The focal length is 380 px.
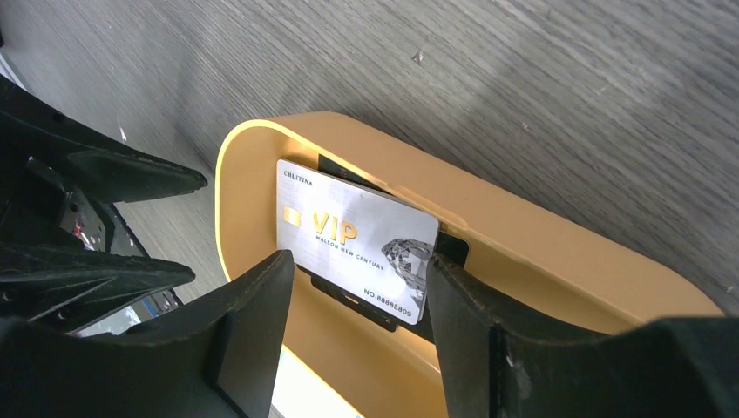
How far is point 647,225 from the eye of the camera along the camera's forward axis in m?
0.108

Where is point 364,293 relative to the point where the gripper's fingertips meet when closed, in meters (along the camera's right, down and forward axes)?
(0.003, 0.018, 0.023)

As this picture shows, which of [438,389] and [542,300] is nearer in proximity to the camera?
[542,300]

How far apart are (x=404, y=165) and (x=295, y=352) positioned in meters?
0.099

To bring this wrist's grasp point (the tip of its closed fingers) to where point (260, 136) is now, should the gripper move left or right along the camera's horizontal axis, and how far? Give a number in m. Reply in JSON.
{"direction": "left", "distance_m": 0.040}

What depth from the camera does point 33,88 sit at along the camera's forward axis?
1.363 feet

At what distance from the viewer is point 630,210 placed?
10.9 centimetres

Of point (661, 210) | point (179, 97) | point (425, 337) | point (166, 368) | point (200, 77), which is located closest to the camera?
point (166, 368)

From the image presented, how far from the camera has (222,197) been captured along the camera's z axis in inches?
6.45

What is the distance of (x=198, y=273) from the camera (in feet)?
0.994

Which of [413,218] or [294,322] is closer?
[413,218]

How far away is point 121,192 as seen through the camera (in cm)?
23.9

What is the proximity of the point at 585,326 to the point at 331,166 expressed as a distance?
0.363ft

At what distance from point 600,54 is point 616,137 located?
0.023 meters

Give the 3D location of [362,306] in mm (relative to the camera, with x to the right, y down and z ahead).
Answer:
(-1, 44, 179)

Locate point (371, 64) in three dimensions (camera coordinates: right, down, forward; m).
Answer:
(0.003, -0.058, 0.146)

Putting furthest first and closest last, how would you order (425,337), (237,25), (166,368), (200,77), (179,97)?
(179,97) → (200,77) → (237,25) → (425,337) → (166,368)

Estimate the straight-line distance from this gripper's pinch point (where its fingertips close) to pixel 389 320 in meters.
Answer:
0.041

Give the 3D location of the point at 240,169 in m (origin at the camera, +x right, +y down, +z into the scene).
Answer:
(-0.054, -0.019, 0.162)

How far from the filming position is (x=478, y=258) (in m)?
0.138

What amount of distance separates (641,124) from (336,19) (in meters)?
0.113

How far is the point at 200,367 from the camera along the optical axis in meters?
0.067

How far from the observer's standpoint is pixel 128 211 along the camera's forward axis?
0.356 meters

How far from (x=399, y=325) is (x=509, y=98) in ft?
0.339

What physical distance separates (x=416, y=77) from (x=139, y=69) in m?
0.219

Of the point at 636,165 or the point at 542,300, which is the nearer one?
the point at 636,165

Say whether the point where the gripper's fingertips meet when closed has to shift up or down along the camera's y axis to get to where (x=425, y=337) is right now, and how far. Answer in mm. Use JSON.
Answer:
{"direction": "down", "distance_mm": 35}
